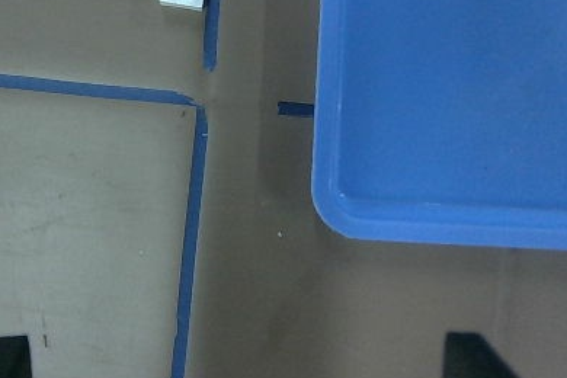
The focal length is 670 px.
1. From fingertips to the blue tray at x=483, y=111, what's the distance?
It measures 41.3 cm.
